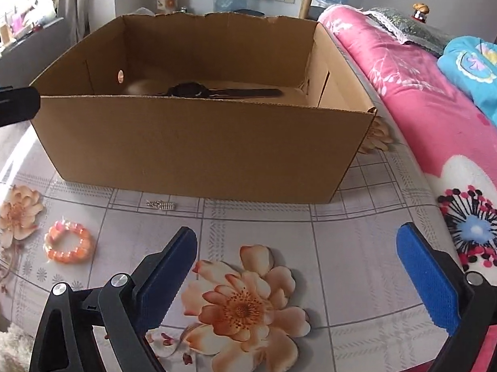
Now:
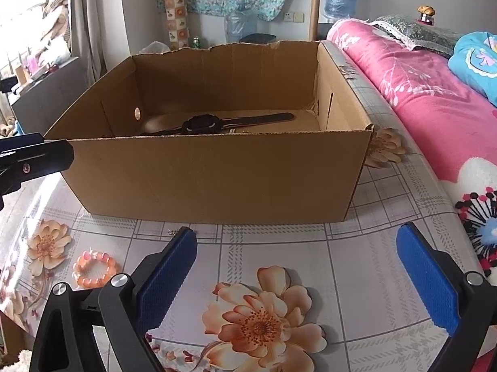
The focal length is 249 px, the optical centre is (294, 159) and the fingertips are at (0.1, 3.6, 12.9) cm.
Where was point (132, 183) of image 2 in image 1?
[112, 147]
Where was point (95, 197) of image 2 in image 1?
[71, 162]
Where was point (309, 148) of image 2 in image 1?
[305, 124]
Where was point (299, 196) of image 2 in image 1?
[289, 173]
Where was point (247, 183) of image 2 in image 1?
[237, 154]
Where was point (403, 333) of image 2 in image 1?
[386, 320]
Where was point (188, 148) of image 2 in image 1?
[179, 109]
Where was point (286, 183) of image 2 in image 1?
[279, 158]
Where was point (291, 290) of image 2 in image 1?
[274, 271]
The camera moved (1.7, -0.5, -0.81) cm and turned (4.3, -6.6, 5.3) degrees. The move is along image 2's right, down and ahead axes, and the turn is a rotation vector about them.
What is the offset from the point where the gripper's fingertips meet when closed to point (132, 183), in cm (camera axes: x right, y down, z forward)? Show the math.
Match in image 1: (112, 147)
Lens distortion: too large to triangulate
Estimated depth ≈ 18.3 cm
Right of the camera ≈ -14.2 cm
Down from the camera ≈ 2.1 cm
From the fingertips = (right, down, depth) − fingertips = (-14.2, 2.1, 18.3) − (0.1, 3.6, 12.9) = (-14.3, -1.5, 5.4) cm
Between the fingers? no
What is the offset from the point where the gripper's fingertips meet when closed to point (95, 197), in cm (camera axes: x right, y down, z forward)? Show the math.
Match in image 1: (71, 162)
Lens distortion: too large to triangulate
Estimated depth ≈ 19.7 cm
Right of the camera ≈ -21.0 cm
Down from the camera ≈ 4.0 cm
From the fingertips = (right, down, depth) − fingertips = (-21.0, 4.0, 19.7) − (0.1, 3.6, 12.9) = (-21.1, 0.4, 6.8) cm
Between the fingers? no
